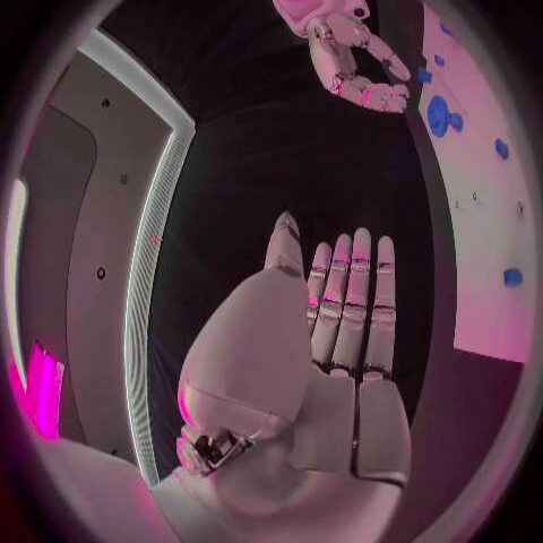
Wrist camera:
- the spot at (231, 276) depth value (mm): 681
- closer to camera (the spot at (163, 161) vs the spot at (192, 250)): spot at (192, 250)
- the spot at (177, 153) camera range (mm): 961
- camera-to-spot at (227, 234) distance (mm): 707
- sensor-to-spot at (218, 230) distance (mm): 718
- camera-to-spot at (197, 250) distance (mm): 735
